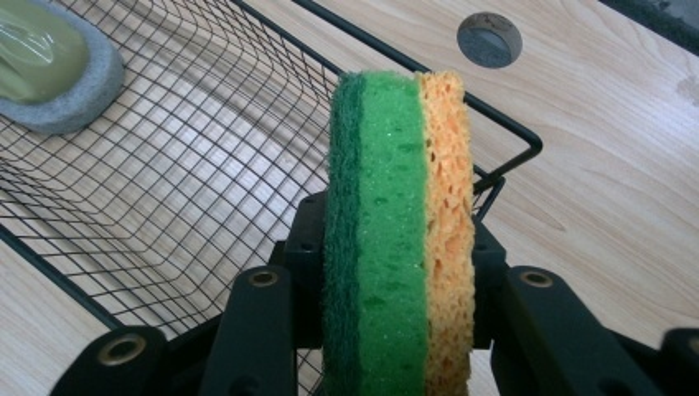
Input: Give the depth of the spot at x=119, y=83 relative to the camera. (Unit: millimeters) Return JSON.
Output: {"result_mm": 240}
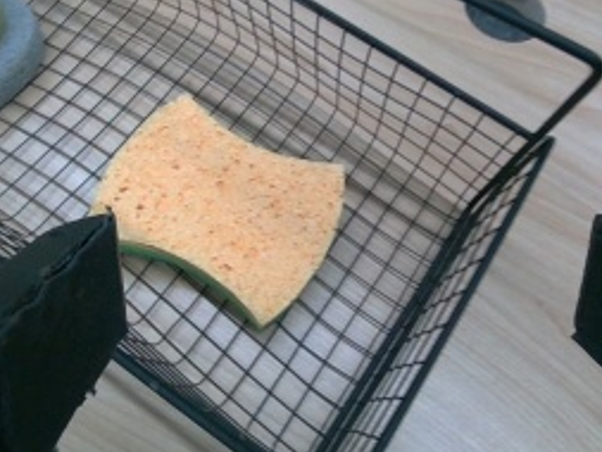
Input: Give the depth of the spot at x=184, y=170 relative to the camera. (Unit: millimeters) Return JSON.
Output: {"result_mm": 222}
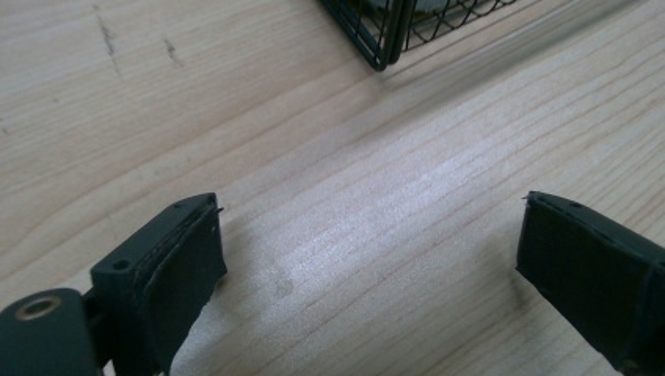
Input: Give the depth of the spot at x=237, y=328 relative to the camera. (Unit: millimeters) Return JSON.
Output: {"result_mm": 97}
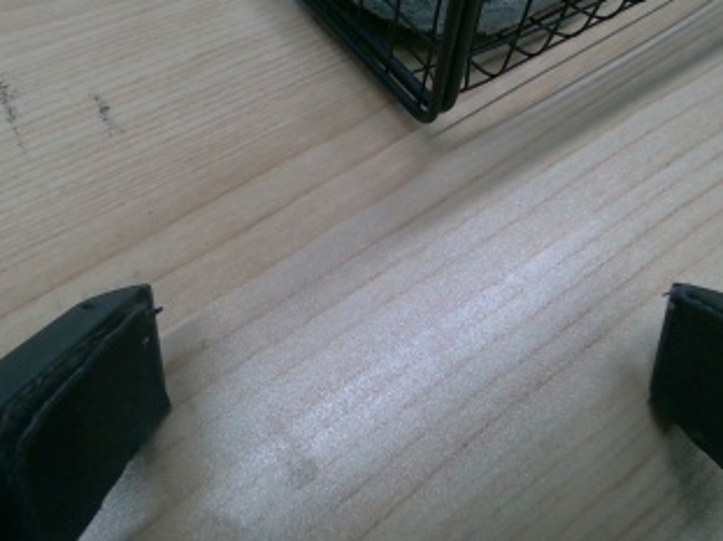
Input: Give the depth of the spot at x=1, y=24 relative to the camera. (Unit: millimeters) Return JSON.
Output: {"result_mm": 144}
